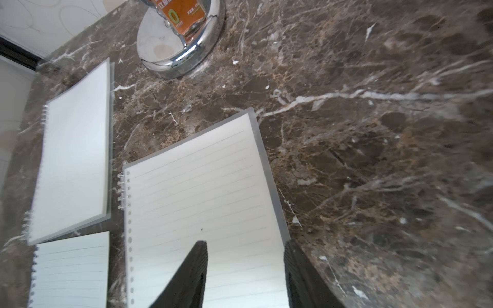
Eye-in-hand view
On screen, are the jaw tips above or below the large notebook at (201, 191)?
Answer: Below.
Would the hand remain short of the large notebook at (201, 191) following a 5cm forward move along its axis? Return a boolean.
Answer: True
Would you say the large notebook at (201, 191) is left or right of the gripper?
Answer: Left.
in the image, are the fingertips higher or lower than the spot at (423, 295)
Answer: Higher.
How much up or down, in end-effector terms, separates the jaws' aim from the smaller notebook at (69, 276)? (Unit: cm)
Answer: 15.5cm down.
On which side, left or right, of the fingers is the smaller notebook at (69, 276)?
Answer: Left.
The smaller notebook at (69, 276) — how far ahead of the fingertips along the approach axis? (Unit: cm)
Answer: 7.5cm.
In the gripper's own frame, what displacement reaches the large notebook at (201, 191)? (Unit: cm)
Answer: 4.6cm left, 2.9cm down and 8.5cm forward.
